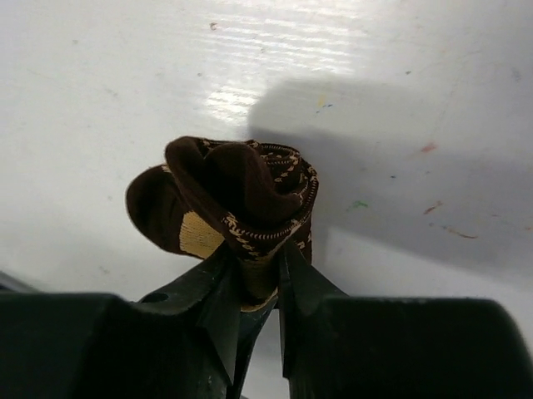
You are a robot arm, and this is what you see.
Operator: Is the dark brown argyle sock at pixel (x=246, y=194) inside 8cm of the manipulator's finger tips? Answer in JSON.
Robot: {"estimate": true}
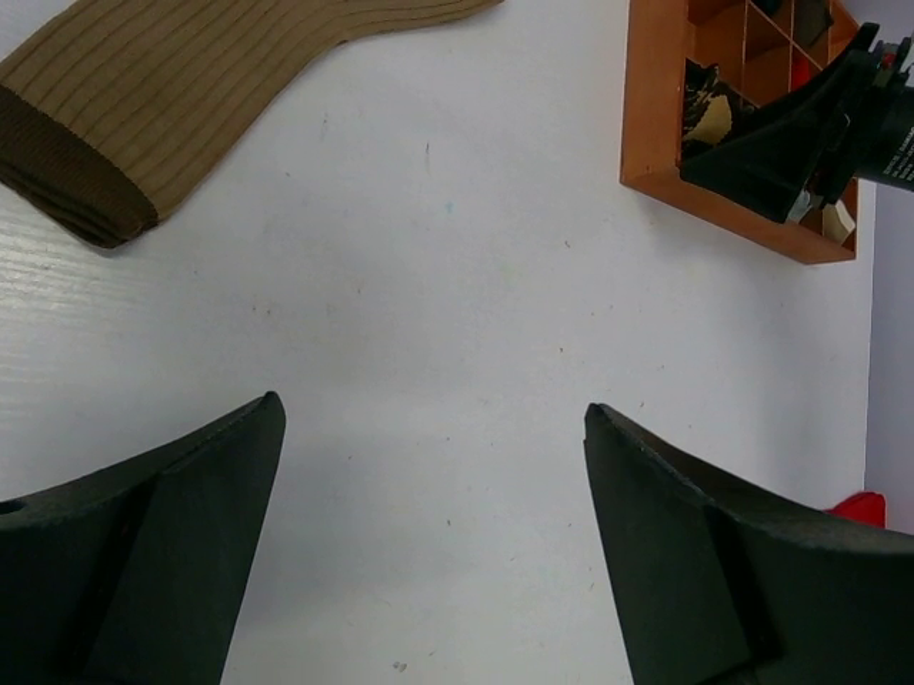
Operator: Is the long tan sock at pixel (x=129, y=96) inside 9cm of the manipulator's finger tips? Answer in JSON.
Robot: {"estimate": false}
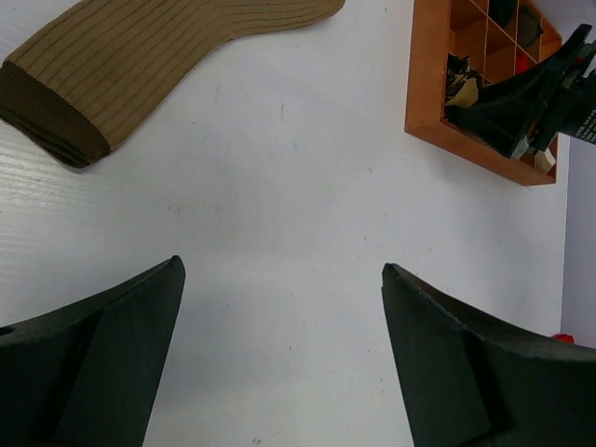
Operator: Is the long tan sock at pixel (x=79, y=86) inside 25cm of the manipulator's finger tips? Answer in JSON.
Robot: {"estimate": true}
